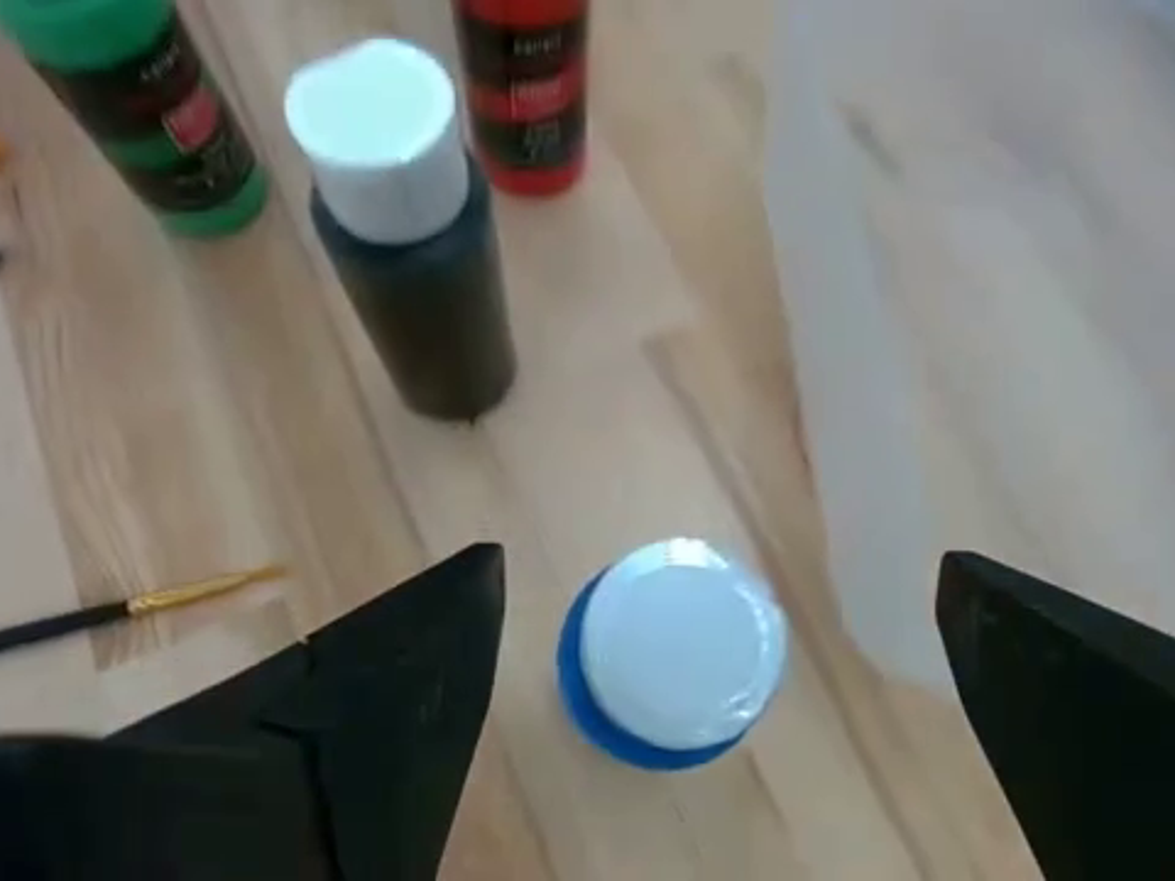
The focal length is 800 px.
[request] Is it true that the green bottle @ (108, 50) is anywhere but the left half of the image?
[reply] No
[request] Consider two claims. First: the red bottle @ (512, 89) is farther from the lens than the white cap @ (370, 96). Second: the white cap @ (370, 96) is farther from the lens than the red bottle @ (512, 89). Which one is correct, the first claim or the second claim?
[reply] The first claim
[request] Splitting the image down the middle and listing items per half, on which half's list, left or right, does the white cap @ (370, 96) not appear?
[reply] Right
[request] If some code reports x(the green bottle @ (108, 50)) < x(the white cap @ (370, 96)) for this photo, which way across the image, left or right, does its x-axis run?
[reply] Right
